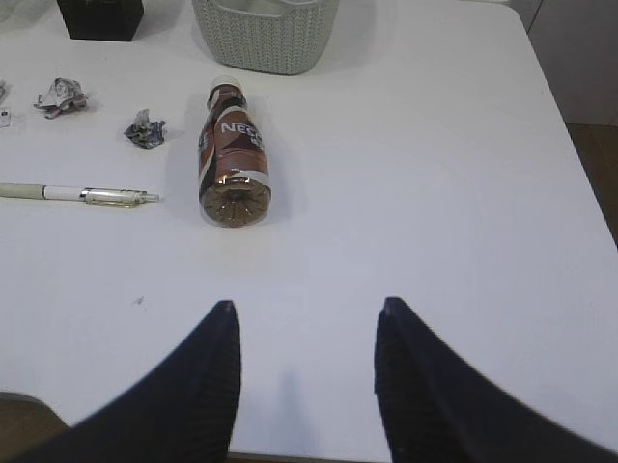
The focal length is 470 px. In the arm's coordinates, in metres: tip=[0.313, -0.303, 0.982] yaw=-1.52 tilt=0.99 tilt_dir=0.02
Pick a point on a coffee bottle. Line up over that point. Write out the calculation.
Coffee bottle: at (231, 153)
Going straight down, the gripper lands at: (284, 433)
Error right in the image ≈ -0.046 m
Error up in the image ≈ 0.198 m
Image right, in the arm's axes = (cos(yaw), sin(yaw)) = (cos(-1.52), sin(-1.52)) = (0.051, -0.999)
Image up, in the arm's axes = (-sin(yaw), cos(yaw)) = (0.999, 0.051)
Move = error right · image right + error up · image up = -0.046 · (0.051, -0.999) + 0.198 · (0.999, 0.051) = (0.195, 0.056) m
Target = tip + move = (0.313, -0.303) + (0.195, 0.056) = (0.508, -0.247) m
Distance to move = √(0.195² + 0.056²) = 0.203 m
Lined up to begin with (within 0.02 m)? 0.203 ≥ 0.02, so no
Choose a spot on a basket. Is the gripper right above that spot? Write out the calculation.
Basket: at (265, 39)
Going straight down, the gripper lands at: (284, 433)
Error right in the image ≈ -0.026 m
Error up in the image ≈ 0.375 m
Image right, in the arm's axes = (cos(yaw), sin(yaw)) = (cos(-1.52), sin(-1.52)) = (0.051, -0.999)
Image up, in the arm's axes = (-sin(yaw), cos(yaw)) = (0.999, 0.051)
Move = error right · image right + error up · image up = -0.026 · (0.051, -0.999) + 0.375 · (0.999, 0.051) = (0.373, 0.045) m
Target = tip + move = (0.313, -0.303) + (0.373, 0.045) = (0.686, -0.258) m
Distance to move = √(0.373² + 0.045²) = 0.376 m
Lined up (within 0.02 m)? 0.376 ≥ 0.02, so no
